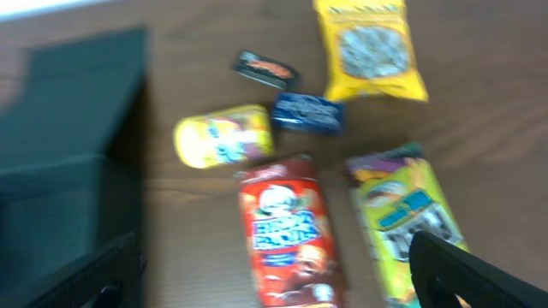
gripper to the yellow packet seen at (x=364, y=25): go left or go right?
right

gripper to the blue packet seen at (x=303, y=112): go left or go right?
right

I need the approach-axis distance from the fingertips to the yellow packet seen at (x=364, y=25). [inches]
12.0 in

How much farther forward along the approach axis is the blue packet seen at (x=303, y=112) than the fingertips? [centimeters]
23.4 cm

